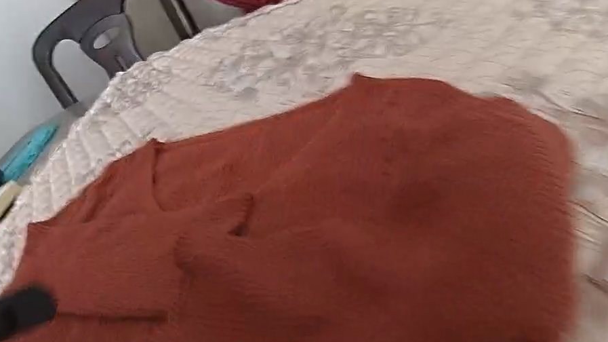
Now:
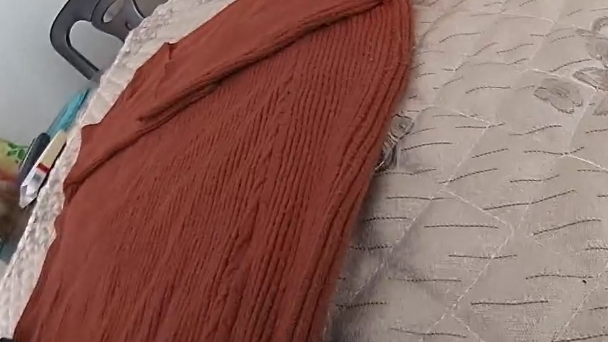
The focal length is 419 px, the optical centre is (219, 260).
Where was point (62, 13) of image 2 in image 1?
[50, 27]
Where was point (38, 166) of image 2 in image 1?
out of view
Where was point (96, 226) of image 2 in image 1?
out of view
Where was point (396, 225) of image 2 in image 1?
out of view
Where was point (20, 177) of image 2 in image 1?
out of view
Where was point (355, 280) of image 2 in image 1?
out of view
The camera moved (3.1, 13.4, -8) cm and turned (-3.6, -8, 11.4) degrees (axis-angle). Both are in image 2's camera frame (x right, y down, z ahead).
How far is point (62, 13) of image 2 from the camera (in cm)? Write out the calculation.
Same point in image 1: (50, 27)
Lens distortion: too large to triangulate
Depth ~ 92.1 cm
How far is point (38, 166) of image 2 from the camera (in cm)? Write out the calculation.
Same point in image 1: out of view, so can't triangulate
Depth ~ 66.3 cm
